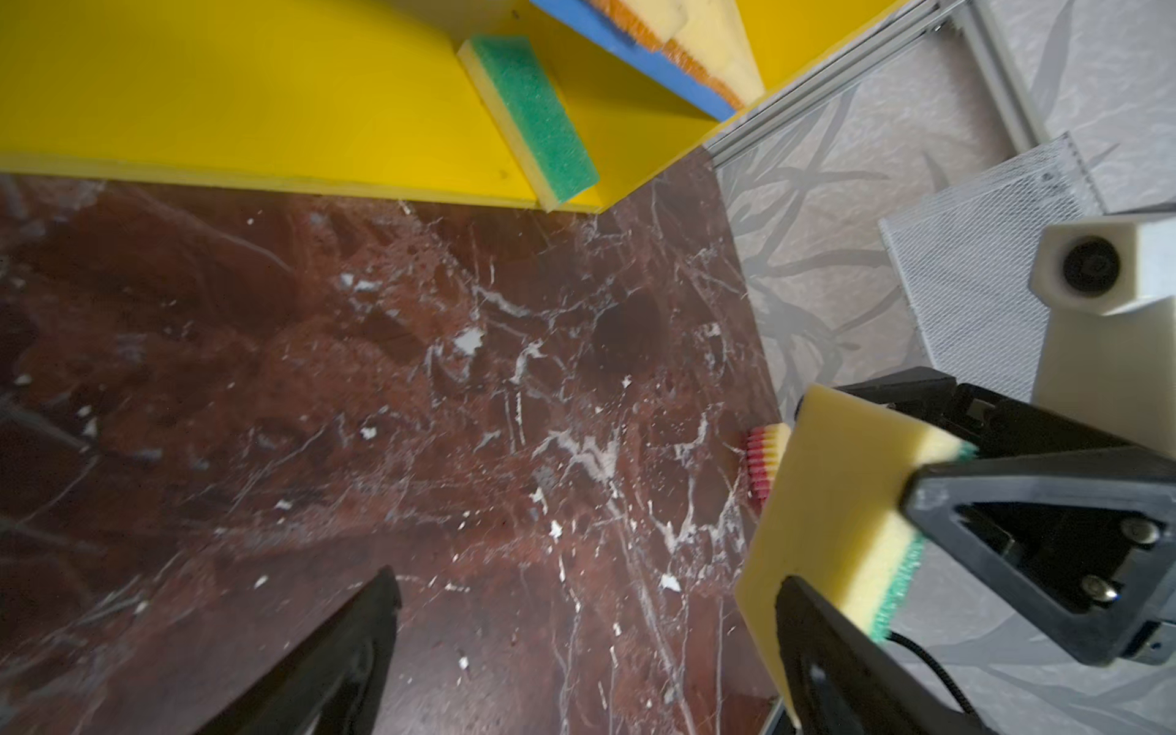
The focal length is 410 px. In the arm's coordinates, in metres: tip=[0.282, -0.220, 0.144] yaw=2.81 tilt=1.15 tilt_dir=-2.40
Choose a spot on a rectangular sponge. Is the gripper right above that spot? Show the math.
Rectangular sponge: at (500, 62)
Where the gripper would land: (349, 598)
Error right in the image ~ 0.010 m
Error up in the image ~ 0.315 m
Image right, in the arm's axes = (cos(yaw), sin(yaw)) = (cos(2.81), sin(2.81)) = (-0.946, 0.326)
Image up, in the arm's axes = (-sin(yaw), cos(yaw)) = (-0.326, -0.946)
Move = error right * image right + error up * image up = 0.010 * (-0.946, 0.326) + 0.315 * (-0.326, -0.946) = (-0.112, -0.295) m
New position = tip + move = (0.282, -0.220) + (-0.112, -0.295) = (0.170, -0.515) m
Length of the move = sqrt((-0.112)**2 + (-0.295)**2) = 0.316 m
Lined up (within 0.02 m)? 0.316 >= 0.02, so no
